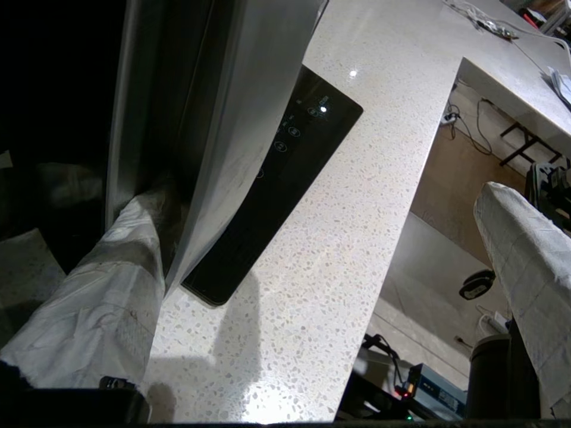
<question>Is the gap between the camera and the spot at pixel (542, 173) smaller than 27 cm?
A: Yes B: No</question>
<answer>B</answer>
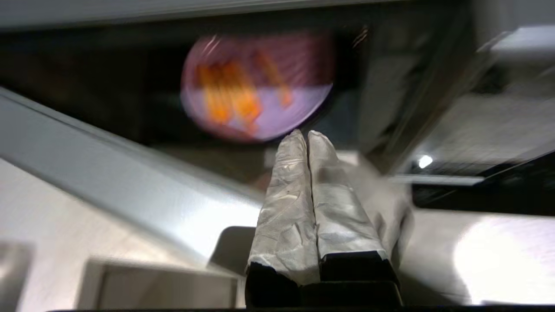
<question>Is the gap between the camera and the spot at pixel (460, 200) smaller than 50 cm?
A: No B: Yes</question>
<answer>B</answer>
